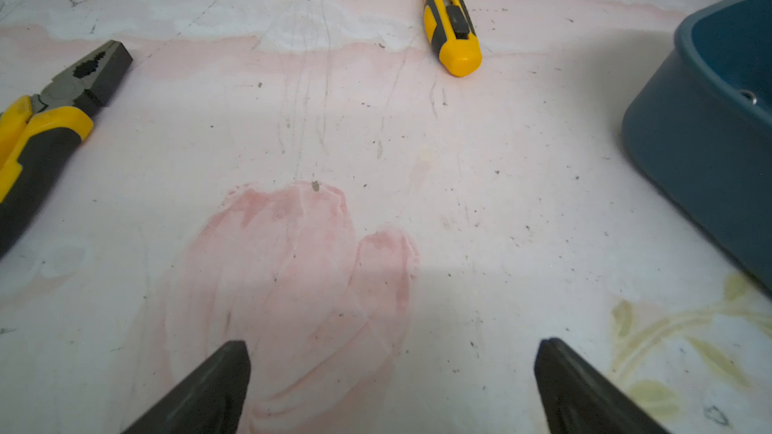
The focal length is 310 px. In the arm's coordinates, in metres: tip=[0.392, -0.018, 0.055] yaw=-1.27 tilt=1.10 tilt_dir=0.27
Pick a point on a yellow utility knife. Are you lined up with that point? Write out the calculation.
Yellow utility knife: at (451, 33)
Spot straight below the gripper: (387, 374)
Gap right in the picture ≈ 0.044 m
Gap up in the picture ≈ 0.202 m
Picture right, in the arm's axes = (cos(yaw), sin(yaw)) = (cos(-1.27), sin(-1.27)) = (0.296, -0.955)
Picture up, in the arm's axes = (-sin(yaw), cos(yaw)) = (0.955, 0.296)
Move = gap right · picture right + gap up · picture up = 0.044 · (0.296, -0.955) + 0.202 · (0.955, 0.296) = (0.206, 0.018) m
Goal = tip + move = (0.392, -0.018) + (0.206, 0.018) = (0.598, 0.000) m
Distance to move = √(0.206² + 0.018²) = 0.207 m
Lined up (within 0.02 m)? 0.207 ≥ 0.02, so no
